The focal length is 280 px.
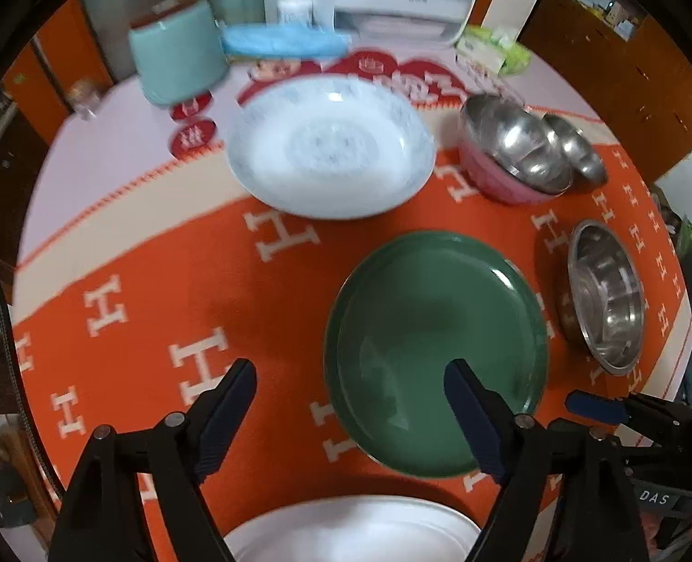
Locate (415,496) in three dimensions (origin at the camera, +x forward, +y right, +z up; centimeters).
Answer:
(14.8, 4.8, -14.9)

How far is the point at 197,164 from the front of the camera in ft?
0.70

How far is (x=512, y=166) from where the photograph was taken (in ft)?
0.71

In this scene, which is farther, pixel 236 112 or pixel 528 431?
pixel 236 112

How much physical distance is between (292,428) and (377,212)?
15.6cm

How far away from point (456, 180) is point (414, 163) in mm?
47

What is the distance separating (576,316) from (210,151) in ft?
1.14

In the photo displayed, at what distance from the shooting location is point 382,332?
0.591 ft

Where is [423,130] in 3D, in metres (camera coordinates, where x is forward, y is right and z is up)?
(0.222, 0.070, 0.136)

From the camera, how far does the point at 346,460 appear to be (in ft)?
0.51

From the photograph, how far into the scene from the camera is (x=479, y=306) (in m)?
0.19

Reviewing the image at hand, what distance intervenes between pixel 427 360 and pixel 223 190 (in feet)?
0.67

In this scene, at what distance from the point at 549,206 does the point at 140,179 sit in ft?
1.39

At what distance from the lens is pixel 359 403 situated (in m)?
0.16

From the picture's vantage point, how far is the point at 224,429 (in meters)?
0.08

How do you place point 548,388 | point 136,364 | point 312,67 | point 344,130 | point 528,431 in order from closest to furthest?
point 528,431 → point 136,364 → point 548,388 → point 344,130 → point 312,67

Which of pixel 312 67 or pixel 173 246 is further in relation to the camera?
pixel 312 67

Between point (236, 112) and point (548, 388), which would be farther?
point (236, 112)

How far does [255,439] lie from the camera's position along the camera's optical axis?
6.06 inches

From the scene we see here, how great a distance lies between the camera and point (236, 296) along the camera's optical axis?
182 mm

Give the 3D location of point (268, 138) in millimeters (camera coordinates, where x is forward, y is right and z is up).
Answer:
(221, -69, 127)

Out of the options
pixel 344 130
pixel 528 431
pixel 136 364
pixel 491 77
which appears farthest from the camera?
pixel 491 77

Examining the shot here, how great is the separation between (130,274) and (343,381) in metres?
0.18
